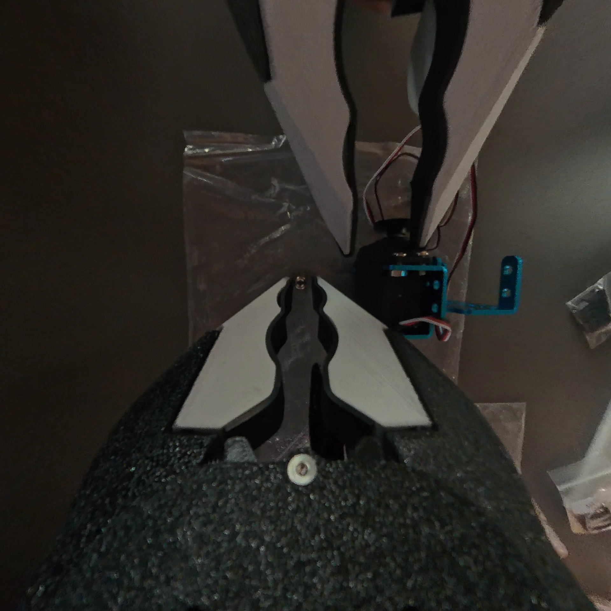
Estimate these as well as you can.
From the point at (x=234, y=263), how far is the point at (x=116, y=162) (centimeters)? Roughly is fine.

8 cm

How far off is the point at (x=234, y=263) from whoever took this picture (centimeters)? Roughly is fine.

15 cm

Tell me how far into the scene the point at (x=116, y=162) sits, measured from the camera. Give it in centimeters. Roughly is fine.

14 cm

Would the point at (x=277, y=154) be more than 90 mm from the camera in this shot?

yes

